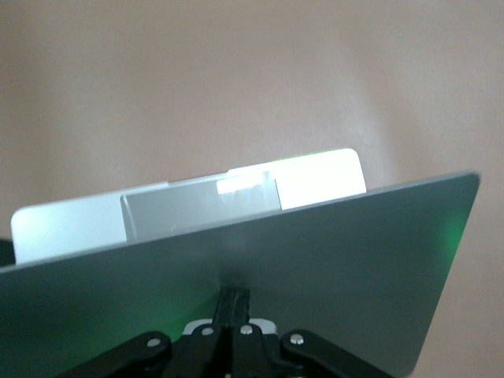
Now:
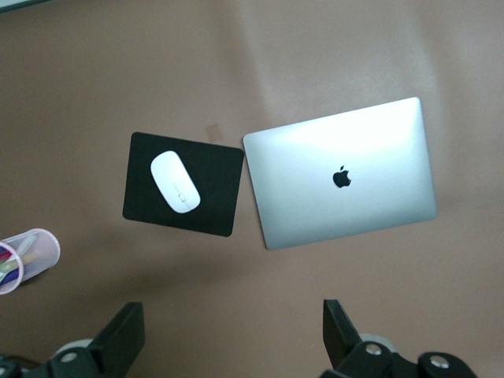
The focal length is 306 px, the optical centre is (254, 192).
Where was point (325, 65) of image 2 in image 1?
[195, 91]
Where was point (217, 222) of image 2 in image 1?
out of view
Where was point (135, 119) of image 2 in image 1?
out of view
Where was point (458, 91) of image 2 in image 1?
[414, 148]
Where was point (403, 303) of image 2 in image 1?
out of view
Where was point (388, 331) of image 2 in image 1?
out of view
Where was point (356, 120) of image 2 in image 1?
[251, 188]
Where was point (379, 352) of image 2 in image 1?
on the gripper
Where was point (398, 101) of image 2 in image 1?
[323, 159]
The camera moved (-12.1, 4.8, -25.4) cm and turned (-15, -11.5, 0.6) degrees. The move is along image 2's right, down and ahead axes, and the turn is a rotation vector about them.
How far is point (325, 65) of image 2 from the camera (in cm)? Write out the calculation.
Match in image 1: (195, 91)
Lens distortion: small
Without the rotation = (195, 91) rotated by (15, 11.5, -0.6) degrees = (252, -5)
Shift in x = 252 - 325 = -73 px
Pixels from centre = 252 - 254 = -2 px
Depth = (focal length * move right - pixels from centre * move ahead) / shift = (306 * (-12.1) - (-2) * (-25.4)) / (-73) = (-3702.6 - 50.8) / (-73) = -3753.4 / (-73) = 51.4 cm
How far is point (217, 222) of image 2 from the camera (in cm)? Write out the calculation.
Match in image 1: out of view, so can't triangulate
Estimated depth ~ 55.7 cm
